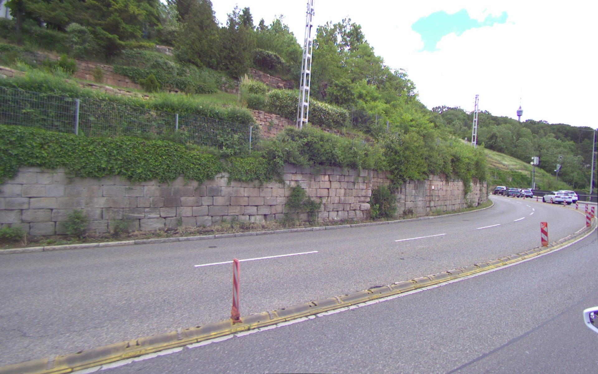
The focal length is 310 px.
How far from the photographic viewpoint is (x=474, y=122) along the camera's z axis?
2672 centimetres

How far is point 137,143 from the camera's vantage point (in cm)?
877

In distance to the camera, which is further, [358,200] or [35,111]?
[358,200]

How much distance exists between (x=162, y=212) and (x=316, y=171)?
18.9 feet

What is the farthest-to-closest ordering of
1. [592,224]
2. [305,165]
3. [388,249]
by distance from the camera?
[592,224]
[305,165]
[388,249]

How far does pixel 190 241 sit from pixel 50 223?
3.39m

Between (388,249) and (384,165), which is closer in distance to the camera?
(388,249)

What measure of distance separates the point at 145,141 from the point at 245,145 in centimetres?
325

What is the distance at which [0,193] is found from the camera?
7.29m

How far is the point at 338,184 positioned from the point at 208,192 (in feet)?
18.2

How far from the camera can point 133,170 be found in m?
8.59

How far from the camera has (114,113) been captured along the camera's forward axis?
356 inches

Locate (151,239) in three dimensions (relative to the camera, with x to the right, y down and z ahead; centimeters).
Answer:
(-413, 133, 843)

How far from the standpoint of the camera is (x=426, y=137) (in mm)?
17746

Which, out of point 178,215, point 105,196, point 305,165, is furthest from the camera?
point 305,165

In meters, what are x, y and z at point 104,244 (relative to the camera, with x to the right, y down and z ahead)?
(-5.05, 1.37, 7.88)

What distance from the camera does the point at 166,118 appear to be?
9.70 metres

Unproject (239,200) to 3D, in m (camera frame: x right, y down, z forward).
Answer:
(-2.10, 0.37, 10.45)

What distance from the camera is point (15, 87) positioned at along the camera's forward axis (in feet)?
25.3

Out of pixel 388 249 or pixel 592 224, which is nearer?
pixel 388 249

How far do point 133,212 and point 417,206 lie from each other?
13.9 metres

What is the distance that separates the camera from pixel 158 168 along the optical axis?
8.98 m

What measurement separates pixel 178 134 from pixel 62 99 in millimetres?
3049
